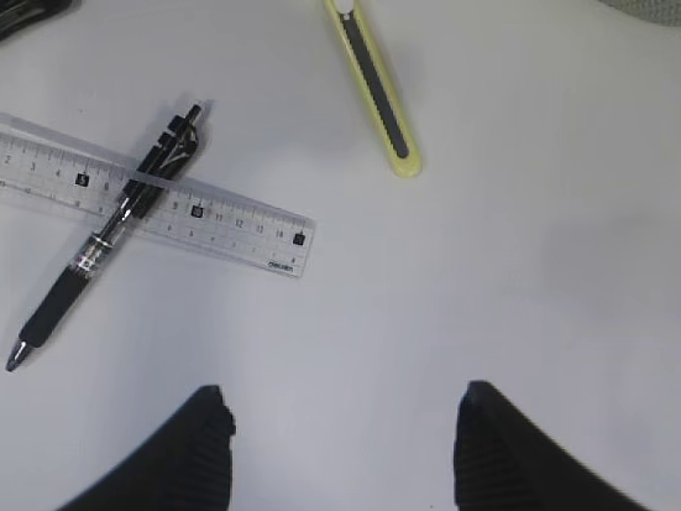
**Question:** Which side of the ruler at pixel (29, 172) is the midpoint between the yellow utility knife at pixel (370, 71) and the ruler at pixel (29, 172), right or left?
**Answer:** right

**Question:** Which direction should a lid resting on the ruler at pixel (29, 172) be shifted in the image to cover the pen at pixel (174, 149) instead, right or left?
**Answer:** right

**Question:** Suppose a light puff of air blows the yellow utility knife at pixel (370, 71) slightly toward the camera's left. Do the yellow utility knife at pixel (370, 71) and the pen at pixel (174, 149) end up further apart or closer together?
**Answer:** closer together

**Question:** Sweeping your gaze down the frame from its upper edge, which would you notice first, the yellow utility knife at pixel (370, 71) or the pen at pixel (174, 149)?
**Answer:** the yellow utility knife

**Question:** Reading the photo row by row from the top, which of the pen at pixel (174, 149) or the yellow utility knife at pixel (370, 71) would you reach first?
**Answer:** the yellow utility knife

